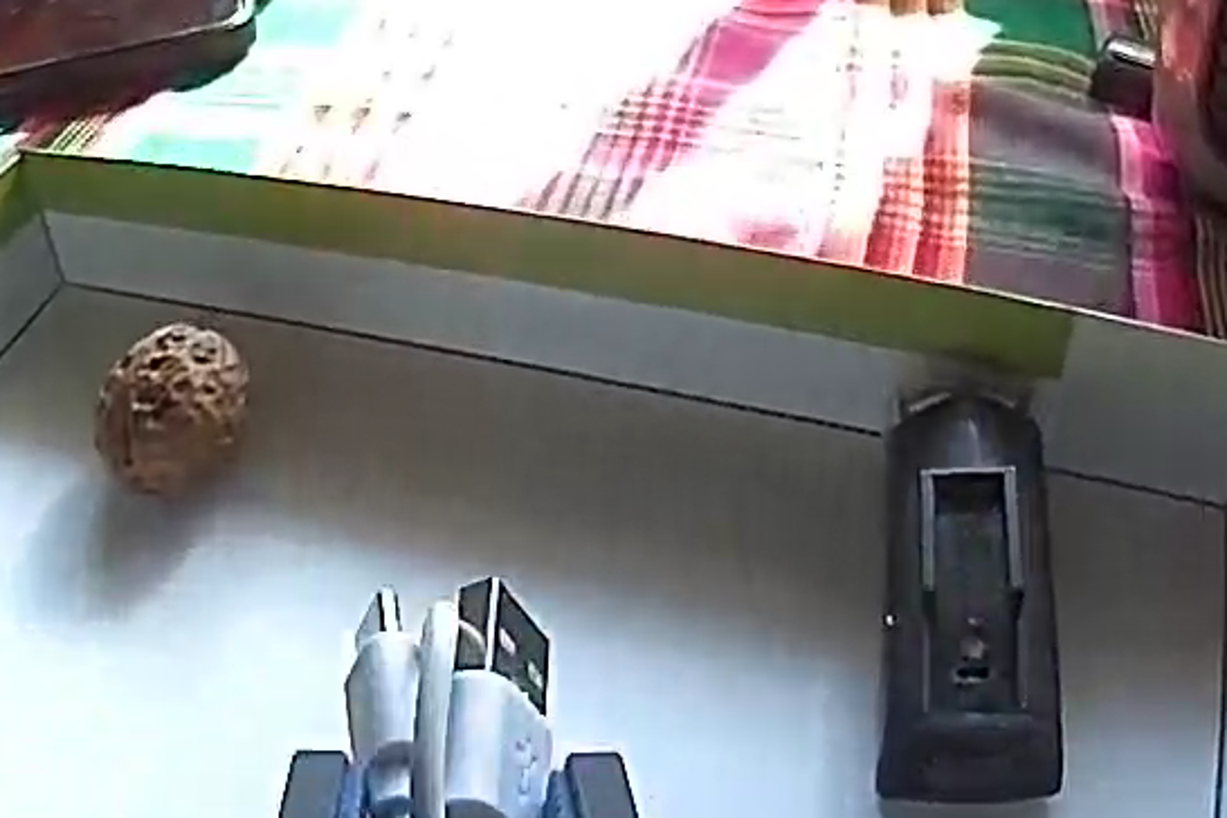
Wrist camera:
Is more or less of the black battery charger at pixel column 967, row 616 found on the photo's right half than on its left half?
more
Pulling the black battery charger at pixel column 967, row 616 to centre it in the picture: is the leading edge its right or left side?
left
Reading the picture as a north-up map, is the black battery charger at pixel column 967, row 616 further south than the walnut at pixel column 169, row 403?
yes
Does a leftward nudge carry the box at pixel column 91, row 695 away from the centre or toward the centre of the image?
away from the centre
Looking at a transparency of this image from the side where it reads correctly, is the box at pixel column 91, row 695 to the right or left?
left
